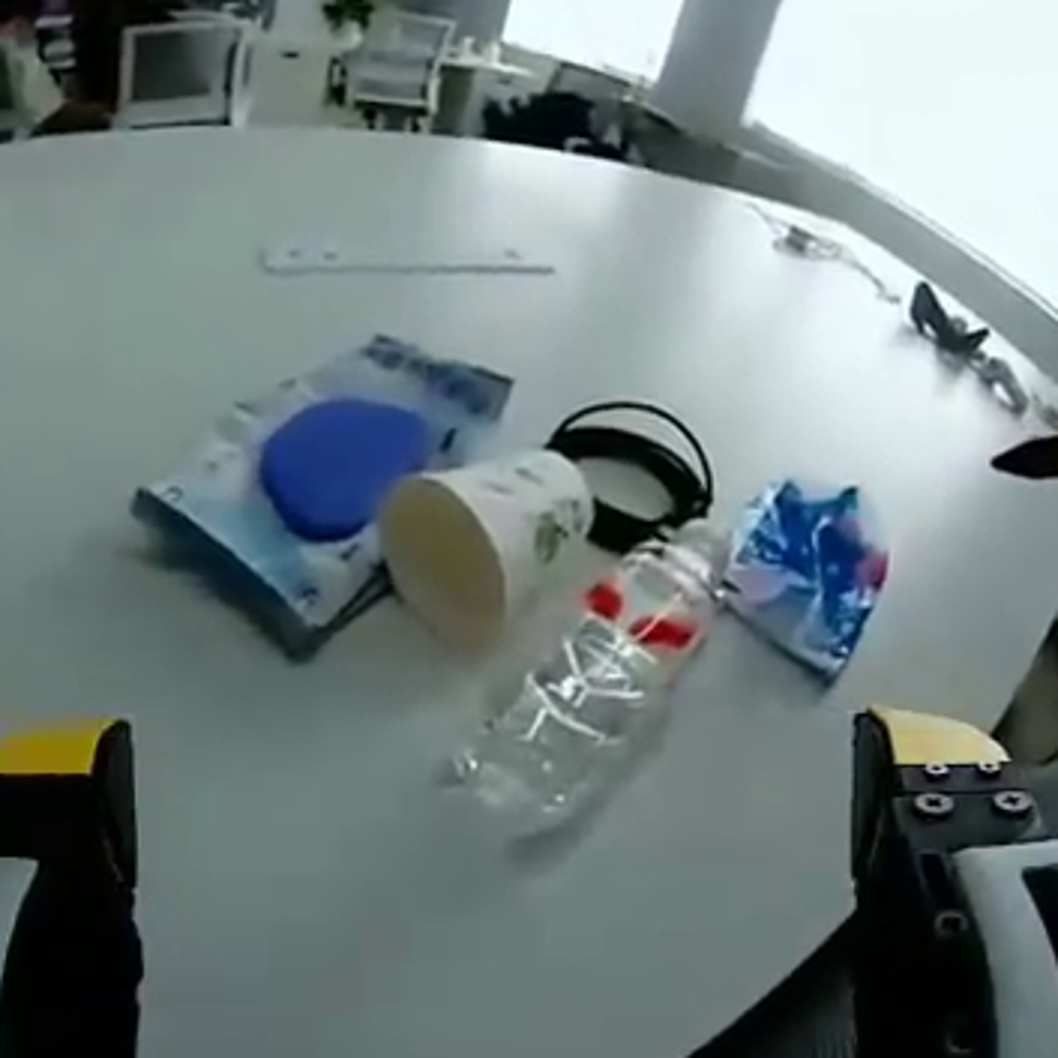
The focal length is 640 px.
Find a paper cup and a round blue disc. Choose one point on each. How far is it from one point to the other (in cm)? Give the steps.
Paper cup: pixel (487, 537), depth ≈ 23.7 cm
Round blue disc: pixel (328, 469), depth ≈ 31.7 cm
Offset across the image ≈ 8.2 cm
Depth offset = 31.7 - 23.7 = 8.0 cm
Distance = √(offset across the image² + depth offset²) = √(8.2² + 8.0²) = 11.5 cm
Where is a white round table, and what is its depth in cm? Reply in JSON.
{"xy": [55, 316], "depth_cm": 39.3}
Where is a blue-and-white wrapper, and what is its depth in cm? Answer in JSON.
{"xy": [807, 570], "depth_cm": 29.6}
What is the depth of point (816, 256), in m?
1.117
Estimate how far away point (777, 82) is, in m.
2.274
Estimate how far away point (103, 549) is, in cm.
25.9
